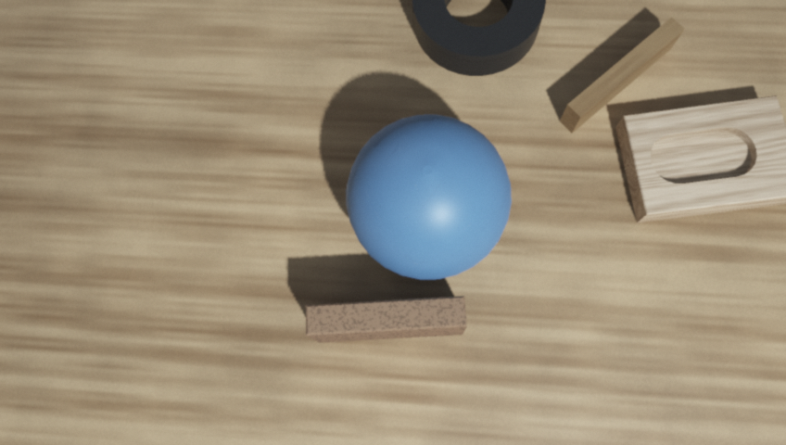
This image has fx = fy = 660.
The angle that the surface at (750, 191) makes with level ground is 0 degrees.
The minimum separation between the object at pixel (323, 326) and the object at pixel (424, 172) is 0.8cm.
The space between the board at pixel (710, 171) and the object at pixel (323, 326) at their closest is 8.8cm.
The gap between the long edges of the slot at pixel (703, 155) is 2.3cm.
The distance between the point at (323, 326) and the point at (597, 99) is 15.5cm.
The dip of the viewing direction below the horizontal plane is 75 degrees.
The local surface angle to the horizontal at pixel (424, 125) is 38 degrees.
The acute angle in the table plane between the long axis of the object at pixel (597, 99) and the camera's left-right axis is 40 degrees.
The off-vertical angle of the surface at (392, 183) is 67 degrees.
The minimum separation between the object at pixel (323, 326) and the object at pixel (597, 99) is 9.7cm.
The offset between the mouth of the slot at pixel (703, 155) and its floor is 0.5cm.
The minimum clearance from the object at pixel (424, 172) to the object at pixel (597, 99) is 4.6cm.
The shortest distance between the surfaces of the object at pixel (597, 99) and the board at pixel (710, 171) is 1.1cm.
